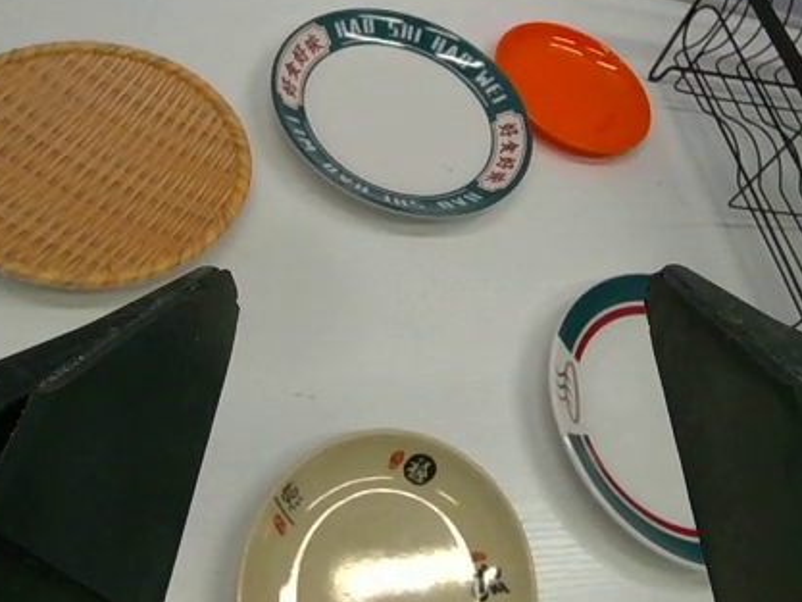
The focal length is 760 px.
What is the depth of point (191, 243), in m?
0.42
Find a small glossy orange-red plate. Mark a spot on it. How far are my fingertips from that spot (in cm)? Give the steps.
Where the fingertips would meet: pixel (440, 279), depth ≈ 14.9 cm
Small glossy orange-red plate: pixel (587, 104), depth ≈ 66.0 cm
Forward = object depth - fingertip depth = 66.0 - 14.9 = 51.1 cm
Right of the fingertips ≈ 10.8 cm
Down from the fingertips ≈ -9.7 cm
Total distance = √(forward² + right² + down²) = √(51.1² + 10.8² + (-9.7)²) = 53.1 cm
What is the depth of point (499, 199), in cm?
53.0
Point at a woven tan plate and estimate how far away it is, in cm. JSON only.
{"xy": [83, 166], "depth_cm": 44.0}
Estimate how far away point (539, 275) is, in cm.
53.0
